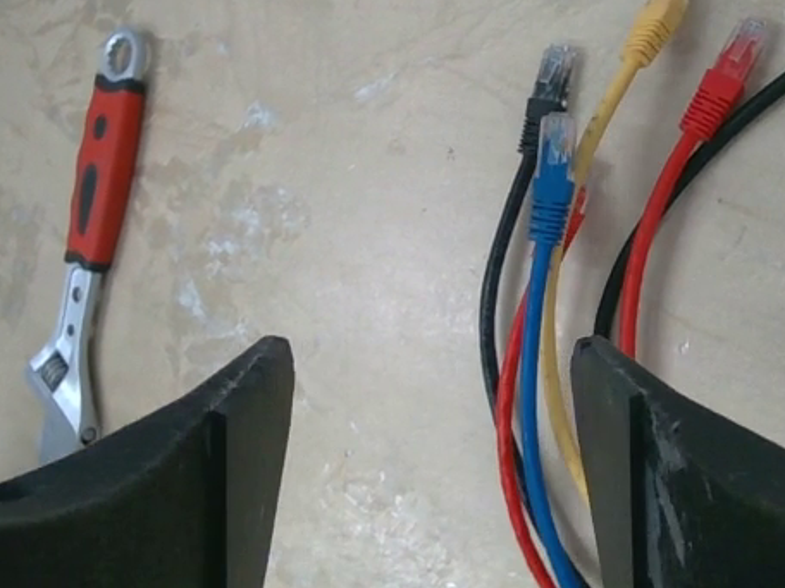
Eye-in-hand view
Question: I need to line up with the red-handled wrench. How far sideways (mm)? Count right as positive.
Answer: -216

Question: Is the red-handled wrench still farther away than 250 millimetres along the line the tool tip is pointing? Answer yes or no.
Answer: no

